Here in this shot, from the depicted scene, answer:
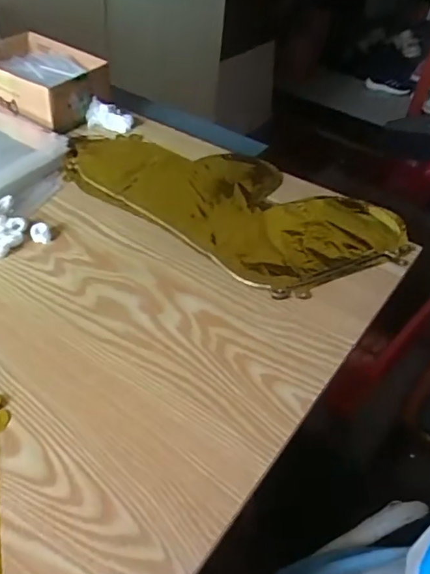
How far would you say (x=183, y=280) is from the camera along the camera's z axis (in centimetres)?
56.2

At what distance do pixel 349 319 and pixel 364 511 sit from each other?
59.4 centimetres

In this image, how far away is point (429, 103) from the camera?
7.747 ft

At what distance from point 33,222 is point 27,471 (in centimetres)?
31.4

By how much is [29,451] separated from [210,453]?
0.144 m

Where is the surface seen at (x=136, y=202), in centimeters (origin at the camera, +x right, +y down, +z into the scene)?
(-9.9, -10.5, 65.4)

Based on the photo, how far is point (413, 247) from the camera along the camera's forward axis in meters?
0.642

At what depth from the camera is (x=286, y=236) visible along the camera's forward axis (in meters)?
0.634

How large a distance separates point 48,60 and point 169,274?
1.599 ft

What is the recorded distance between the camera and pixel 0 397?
1.401ft

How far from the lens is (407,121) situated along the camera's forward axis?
2549mm

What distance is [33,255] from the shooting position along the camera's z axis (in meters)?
0.570

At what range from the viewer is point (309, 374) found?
48.3cm

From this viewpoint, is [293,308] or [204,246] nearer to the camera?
[293,308]

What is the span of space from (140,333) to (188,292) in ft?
0.246

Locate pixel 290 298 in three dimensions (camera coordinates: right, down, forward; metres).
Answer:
(0.078, 0.013, 0.556)

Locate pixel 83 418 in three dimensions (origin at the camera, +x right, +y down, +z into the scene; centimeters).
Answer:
(-11.0, 11.0, 42.2)

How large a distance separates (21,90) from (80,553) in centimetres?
64.2

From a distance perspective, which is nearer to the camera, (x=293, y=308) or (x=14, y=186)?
(x=293, y=308)

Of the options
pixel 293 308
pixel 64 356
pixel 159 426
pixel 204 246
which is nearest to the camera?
pixel 159 426

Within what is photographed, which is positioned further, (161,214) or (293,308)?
(161,214)

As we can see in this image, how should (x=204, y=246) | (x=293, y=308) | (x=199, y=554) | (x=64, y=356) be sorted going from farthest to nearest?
(x=204, y=246) > (x=293, y=308) > (x=64, y=356) > (x=199, y=554)

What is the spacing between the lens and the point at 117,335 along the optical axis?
49.8 centimetres
